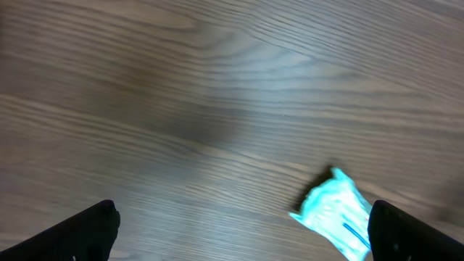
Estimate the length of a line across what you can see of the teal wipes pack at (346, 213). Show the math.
True size: about 6.6 cm
Endpoints: (325, 237), (362, 197)
Size in pixels = sqrt((362 - 325)^2 + (237 - 197)^2) = 54 px
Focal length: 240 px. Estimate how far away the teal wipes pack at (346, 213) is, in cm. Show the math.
Distance from the camera = focal length * true size / size in pixels = 240 * 6.6 / 54 = 29.3 cm
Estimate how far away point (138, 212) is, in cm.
28.0
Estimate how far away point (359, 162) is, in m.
0.287
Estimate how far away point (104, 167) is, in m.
0.263
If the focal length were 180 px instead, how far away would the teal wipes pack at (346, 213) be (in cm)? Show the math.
Distance from the camera = focal length * true size / size in pixels = 180 * 6.6 / 54 = 22.0 cm
